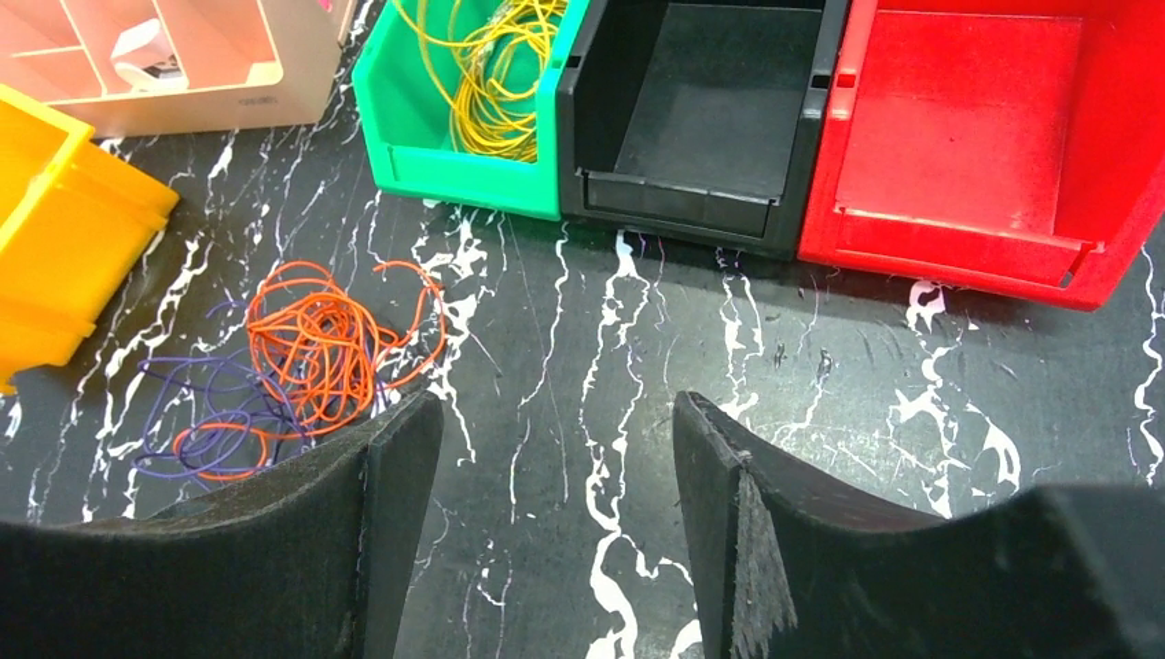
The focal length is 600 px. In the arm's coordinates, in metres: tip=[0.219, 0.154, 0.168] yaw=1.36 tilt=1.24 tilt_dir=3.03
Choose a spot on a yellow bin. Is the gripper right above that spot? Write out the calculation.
Yellow bin: pixel (87, 209)
Spot straight below the gripper: (658, 477)
Gap right in the picture ≈ -0.357 m
Gap up in the picture ≈ 0.180 m
Picture right, in the arm's axes = (cos(yaw), sin(yaw)) = (cos(1.36), sin(1.36)) = (0.209, 0.978)
Picture up, in the arm's axes = (-sin(yaw), cos(yaw)) = (-0.978, 0.209)
Move = gap right × picture right + gap up × picture up = -0.357 × (0.209, 0.978) + 0.180 × (-0.978, 0.209) = (-0.251, -0.312) m
Target = tip + move = (0.219, 0.154) + (-0.251, -0.312) = (-0.032, -0.158) m
Distance to move = √((-0.251)² + (-0.312)²) = 0.400 m
Lined up (within 0.02 m)? 0.400 ≥ 0.02, so no
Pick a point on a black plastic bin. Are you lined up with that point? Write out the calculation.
Black plastic bin: pixel (693, 85)
Spot straight below the gripper: (658, 477)
Gap right in the picture ≈ 0.035 m
Gap up in the picture ≈ 0.223 m
Picture right, in the arm's axes = (cos(yaw), sin(yaw)) = (cos(1.36), sin(1.36)) = (0.209, 0.978)
Picture up, in the arm's axes = (-sin(yaw), cos(yaw)) = (-0.978, 0.209)
Move = gap right × picture right + gap up × picture up = 0.035 × (0.209, 0.978) + 0.223 × (-0.978, 0.209) = (-0.211, 0.081) m
Target = tip + move = (0.219, 0.154) + (-0.211, 0.081) = (0.008, 0.235) m
Distance to move = √((-0.211)² + 0.081²) = 0.226 m
Lined up (within 0.02 m)? 0.226 ≥ 0.02, so no
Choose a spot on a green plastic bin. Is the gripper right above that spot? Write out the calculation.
Green plastic bin: pixel (422, 168)
Spot straight below the gripper: (658, 477)
Gap right in the picture ≈ -0.116 m
Gap up in the picture ≈ 0.170 m
Picture right, in the arm's axes = (cos(yaw), sin(yaw)) = (cos(1.36), sin(1.36)) = (0.209, 0.978)
Picture up, in the arm's axes = (-sin(yaw), cos(yaw)) = (-0.978, 0.209)
Move = gap right × picture right + gap up × picture up = -0.116 × (0.209, 0.978) + 0.170 × (-0.978, 0.209) = (-0.191, -0.078) m
Target = tip + move = (0.219, 0.154) + (-0.191, -0.078) = (0.028, 0.076) m
Distance to move = √((-0.191)² + (-0.078)²) = 0.206 m
Lined up (within 0.02 m)? 0.206 ≥ 0.02, so no
